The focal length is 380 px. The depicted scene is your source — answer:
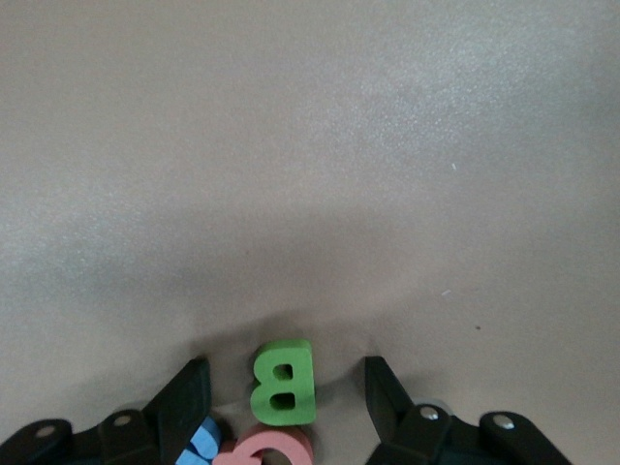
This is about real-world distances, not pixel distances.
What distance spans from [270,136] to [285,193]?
0.02m

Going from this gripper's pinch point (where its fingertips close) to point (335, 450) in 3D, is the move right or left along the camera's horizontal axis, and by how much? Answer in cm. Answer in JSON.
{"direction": "right", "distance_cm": 2.0}

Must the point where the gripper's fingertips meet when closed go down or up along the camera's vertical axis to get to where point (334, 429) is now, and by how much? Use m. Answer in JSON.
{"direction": "down", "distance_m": 0.020}

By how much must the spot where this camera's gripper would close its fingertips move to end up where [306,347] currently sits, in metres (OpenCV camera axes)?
(0.009, -0.017, -0.021)

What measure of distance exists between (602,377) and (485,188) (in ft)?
0.30

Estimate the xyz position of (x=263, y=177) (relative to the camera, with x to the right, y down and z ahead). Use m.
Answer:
(-0.018, -0.021, 0.140)

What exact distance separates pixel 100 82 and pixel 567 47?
0.558 ft

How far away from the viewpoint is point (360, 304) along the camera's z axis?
14.5 centimetres

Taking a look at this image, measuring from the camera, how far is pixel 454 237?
5.60 inches

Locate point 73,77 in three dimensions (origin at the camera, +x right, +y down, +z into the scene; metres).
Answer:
(-0.087, -0.057, 0.136)

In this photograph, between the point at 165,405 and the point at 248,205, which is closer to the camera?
the point at 165,405

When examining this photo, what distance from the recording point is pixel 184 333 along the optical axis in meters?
0.15

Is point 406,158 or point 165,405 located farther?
point 406,158

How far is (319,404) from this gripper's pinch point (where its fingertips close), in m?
0.02

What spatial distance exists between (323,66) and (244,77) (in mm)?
29

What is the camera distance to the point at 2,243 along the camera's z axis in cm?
14.3

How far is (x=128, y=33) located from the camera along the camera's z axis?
13.4 cm

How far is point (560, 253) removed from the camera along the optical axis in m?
0.14

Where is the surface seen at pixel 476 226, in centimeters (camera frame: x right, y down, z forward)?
(6.2, -0.3, 14.2)

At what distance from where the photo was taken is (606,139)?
0.452 ft

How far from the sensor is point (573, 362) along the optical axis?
5.83 inches

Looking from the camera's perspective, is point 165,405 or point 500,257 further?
point 500,257

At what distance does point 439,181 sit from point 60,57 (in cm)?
14.6

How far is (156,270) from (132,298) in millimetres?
15

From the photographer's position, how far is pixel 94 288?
0.475 ft
